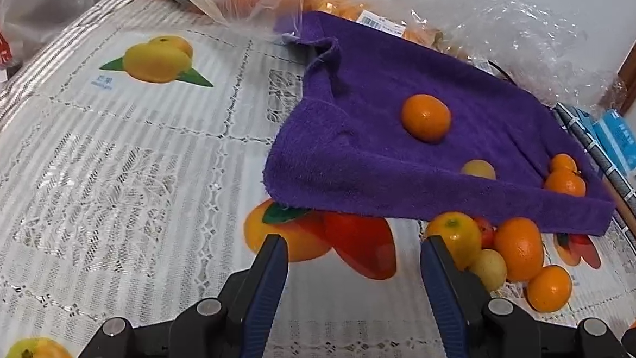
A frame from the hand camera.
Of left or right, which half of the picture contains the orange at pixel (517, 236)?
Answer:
right
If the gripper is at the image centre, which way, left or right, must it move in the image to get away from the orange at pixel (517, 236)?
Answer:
left
